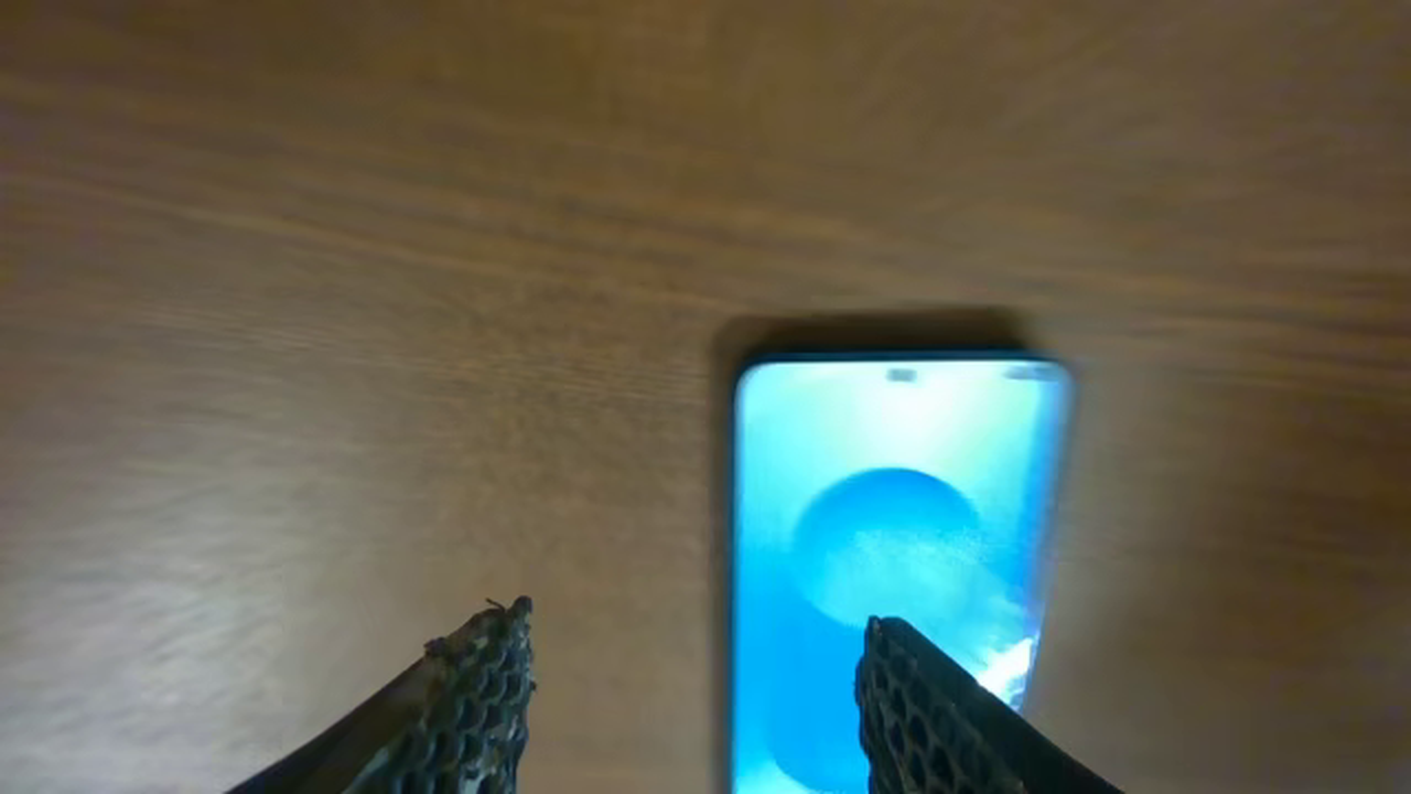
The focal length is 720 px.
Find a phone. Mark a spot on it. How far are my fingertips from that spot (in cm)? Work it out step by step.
Where the fingertips would meet: at (699, 651), depth: about 9.5 cm
Phone: at (898, 448), depth: about 16.1 cm
Ahead = object depth - fingertip depth = 16.1 - 9.5 = 6.6 cm
Right of the fingertips: about 4.4 cm
Down from the fingertips: about -2.2 cm
Total distance = sqrt(ahead^2 + right^2 + down^2) = sqrt(6.6^2 + 4.4^2 + (-2.2)^2) = 8.2 cm
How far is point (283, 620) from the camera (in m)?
0.179
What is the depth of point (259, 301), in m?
0.152
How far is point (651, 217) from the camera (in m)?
0.149
